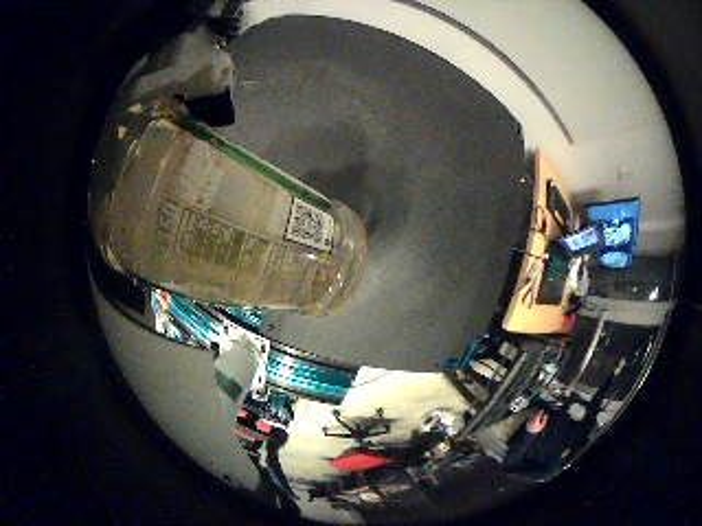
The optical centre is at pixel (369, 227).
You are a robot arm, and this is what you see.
camera to point <494, 110> distance pls
A rough figure will do. Say it as you would aloud.
Forty-five centimetres
Which is the closer of the two, point <488, 275> or point <371, 301>?
Point <371, 301>
Estimate how far from the lens point <325, 136> is. A rough figure will do. Say it as you would aloud.
Thirty centimetres
How far is point <479, 312> from where the picture was taken? A rough figure will do. Say it as you would aloud.
Thirty-three centimetres
Say the depth of point <363, 207>. A rough figure will do. Say it as you would aloud.
Thirty centimetres
Work out how far point <286, 126> is from the camera's viewpoint. A rough figure will do. Say it as you would aloud.
Twenty-eight centimetres
